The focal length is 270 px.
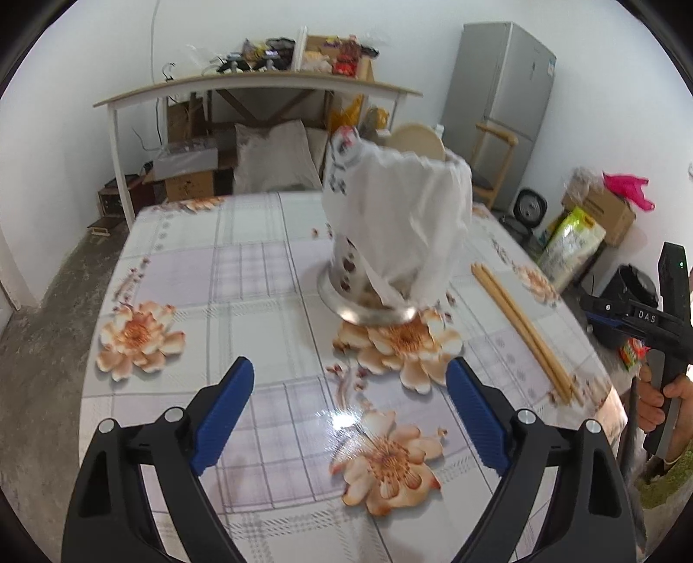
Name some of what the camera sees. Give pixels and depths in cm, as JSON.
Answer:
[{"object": "bag-lined holder", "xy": [390, 243], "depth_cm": 19.1}]

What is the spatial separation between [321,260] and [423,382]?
0.616ft

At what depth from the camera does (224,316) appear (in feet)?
0.786

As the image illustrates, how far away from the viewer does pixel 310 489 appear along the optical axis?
144 millimetres

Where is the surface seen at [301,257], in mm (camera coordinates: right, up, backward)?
(-56, 42, -322)

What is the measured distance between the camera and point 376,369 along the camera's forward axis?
0.744 ft

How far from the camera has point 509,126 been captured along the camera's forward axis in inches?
56.03

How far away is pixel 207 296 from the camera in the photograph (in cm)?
25.3

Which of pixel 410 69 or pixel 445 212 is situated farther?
pixel 410 69

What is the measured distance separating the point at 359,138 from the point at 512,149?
1.189 m

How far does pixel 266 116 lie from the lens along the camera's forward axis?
1.476 meters

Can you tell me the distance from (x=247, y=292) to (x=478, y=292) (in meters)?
0.292

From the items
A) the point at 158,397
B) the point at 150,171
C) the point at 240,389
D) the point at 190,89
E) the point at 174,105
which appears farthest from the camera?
the point at 174,105

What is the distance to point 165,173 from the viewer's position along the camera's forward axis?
0.831 metres

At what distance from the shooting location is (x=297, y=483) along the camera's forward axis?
0.146 metres

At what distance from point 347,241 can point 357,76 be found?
4.156ft

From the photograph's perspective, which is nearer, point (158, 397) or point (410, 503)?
point (410, 503)

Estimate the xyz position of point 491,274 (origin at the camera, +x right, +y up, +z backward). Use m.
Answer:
(0.215, 0.025, -0.353)
